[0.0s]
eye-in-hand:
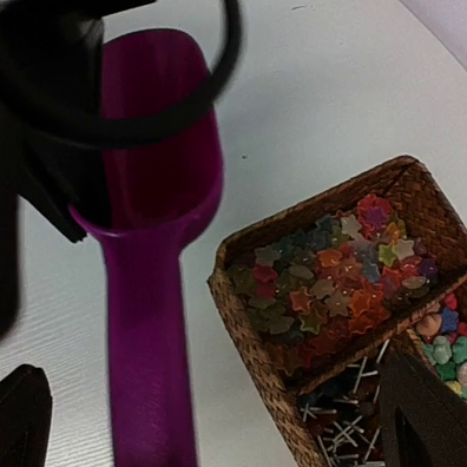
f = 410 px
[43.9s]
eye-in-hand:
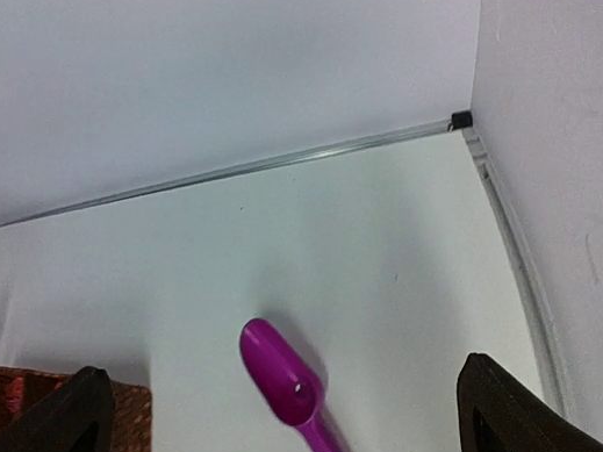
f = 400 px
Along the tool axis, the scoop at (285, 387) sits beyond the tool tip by 18.1 cm.
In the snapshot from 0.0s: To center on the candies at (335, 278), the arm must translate right.
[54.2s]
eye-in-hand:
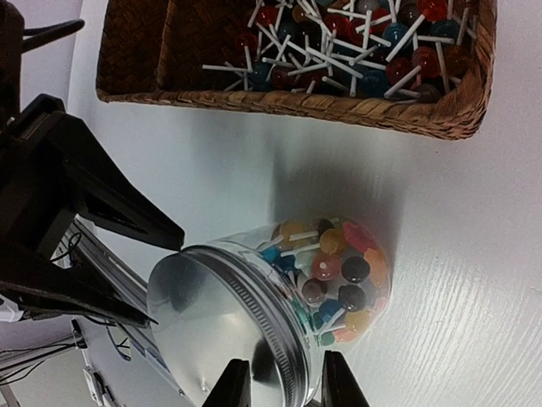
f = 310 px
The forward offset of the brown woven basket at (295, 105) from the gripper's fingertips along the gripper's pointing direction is 4.7 cm.
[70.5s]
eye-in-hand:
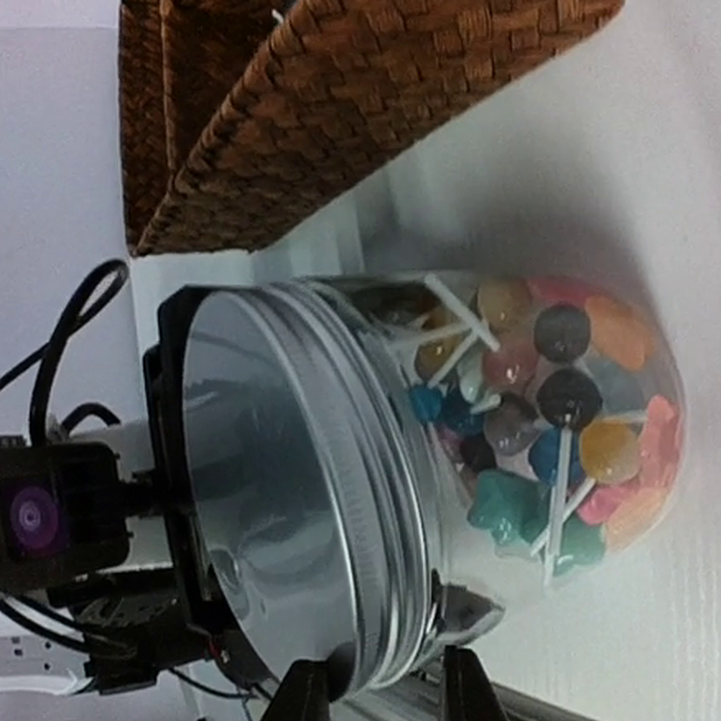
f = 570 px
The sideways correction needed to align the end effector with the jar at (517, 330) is 3.3 cm to the right.
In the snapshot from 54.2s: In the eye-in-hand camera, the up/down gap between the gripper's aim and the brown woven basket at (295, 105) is 7.7 cm up.
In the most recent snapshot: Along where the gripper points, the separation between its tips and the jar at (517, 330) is 5.3 cm.
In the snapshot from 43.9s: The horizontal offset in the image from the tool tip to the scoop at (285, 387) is 0.9 cm to the right.
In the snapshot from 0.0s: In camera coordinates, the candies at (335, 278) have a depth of 31.9 cm.
